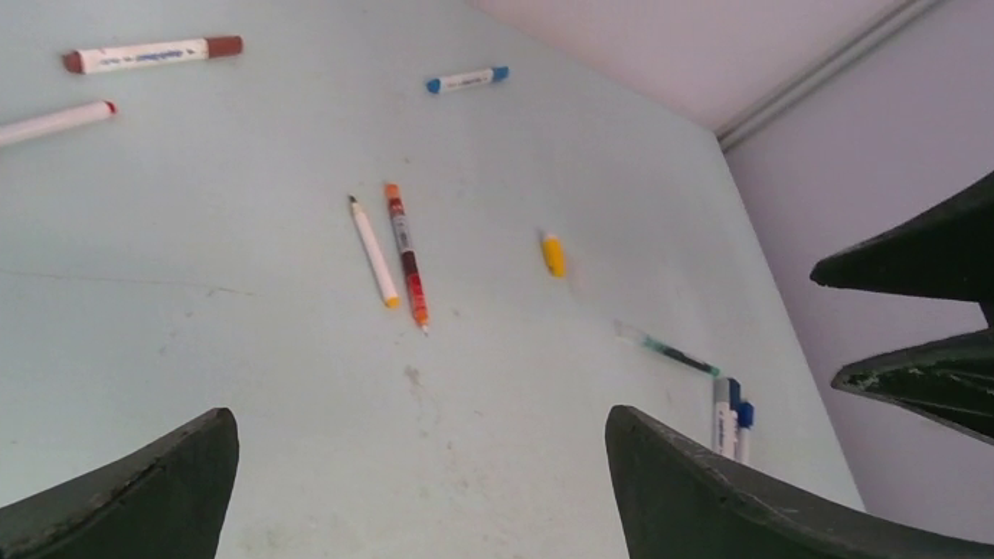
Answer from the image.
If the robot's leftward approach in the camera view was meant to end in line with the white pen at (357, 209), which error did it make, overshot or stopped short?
stopped short
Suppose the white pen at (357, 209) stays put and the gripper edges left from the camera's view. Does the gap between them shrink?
yes
